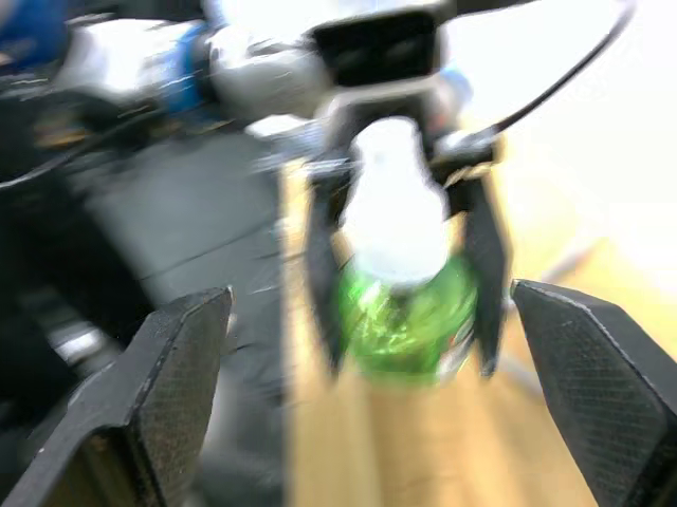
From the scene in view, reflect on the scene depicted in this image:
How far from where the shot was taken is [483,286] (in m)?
0.139

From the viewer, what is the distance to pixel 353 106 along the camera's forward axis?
17.3 cm

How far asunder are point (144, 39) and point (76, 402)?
27.2 centimetres

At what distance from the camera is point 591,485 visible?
0.072m

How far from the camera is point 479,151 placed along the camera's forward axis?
0.160m

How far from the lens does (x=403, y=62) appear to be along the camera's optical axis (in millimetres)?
164

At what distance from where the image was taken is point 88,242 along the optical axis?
0.930 meters

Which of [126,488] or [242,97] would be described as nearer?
[126,488]

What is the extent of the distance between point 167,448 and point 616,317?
0.081 metres

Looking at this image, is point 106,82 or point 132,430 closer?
point 132,430

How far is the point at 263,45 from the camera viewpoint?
0.254 meters

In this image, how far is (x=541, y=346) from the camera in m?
0.092

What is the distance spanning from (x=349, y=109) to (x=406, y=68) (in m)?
0.028

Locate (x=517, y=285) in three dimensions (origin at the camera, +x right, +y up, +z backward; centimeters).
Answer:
(4.7, -0.7, -10.8)

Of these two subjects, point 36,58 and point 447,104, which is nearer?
point 447,104

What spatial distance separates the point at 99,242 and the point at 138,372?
103.3 cm

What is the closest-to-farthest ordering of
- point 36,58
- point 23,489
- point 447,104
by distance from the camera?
point 23,489 < point 447,104 < point 36,58

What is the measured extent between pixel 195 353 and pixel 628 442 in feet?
0.245

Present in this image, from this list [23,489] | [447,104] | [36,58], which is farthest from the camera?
[36,58]

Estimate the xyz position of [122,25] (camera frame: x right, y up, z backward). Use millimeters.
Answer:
(-142, 153, -262)

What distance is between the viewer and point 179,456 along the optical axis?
70 millimetres

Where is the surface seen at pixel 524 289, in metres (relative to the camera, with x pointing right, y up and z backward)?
(0.047, -0.008, -0.104)

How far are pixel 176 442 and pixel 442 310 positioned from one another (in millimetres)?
82
